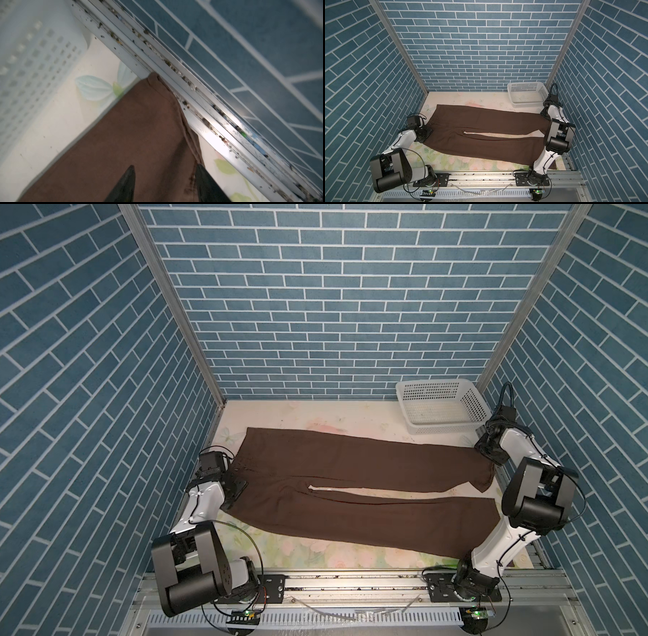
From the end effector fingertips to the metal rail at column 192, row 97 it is 14 cm.
